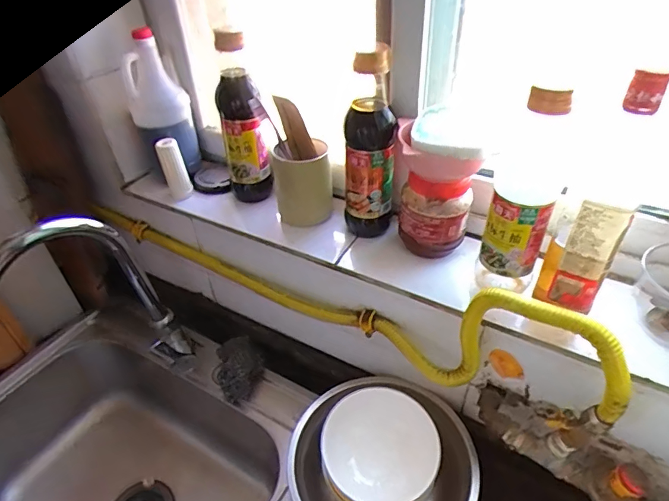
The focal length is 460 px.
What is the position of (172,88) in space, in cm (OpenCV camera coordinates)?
(-22.7, -22.7, 64.3)

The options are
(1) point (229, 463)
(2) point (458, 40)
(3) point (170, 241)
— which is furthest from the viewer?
(1) point (229, 463)

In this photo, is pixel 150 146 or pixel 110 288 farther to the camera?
pixel 110 288

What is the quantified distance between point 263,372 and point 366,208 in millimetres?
346

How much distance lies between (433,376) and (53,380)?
0.69m

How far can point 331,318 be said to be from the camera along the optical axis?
0.63m

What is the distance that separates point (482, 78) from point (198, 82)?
403 mm

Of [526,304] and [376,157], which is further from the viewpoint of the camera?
[376,157]

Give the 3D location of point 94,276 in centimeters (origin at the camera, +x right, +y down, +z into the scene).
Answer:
(-44.0, 4.9, 84.3)

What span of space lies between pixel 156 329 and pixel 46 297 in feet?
0.68

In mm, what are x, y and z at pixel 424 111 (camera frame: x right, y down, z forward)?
(105, -162, 535)

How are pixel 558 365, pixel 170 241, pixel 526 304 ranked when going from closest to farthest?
pixel 526 304, pixel 558 365, pixel 170 241

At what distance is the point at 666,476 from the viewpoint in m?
0.51

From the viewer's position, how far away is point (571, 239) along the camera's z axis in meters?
0.44

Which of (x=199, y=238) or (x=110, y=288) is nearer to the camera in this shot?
(x=199, y=238)

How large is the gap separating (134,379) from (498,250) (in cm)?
72.0

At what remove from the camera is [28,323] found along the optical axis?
786 mm

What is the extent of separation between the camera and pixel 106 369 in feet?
2.82

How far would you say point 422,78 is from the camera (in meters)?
0.53

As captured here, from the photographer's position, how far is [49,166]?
0.76 meters

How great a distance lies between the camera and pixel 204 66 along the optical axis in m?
0.64

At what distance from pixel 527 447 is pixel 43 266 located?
739 mm

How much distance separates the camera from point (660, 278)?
1.727ft
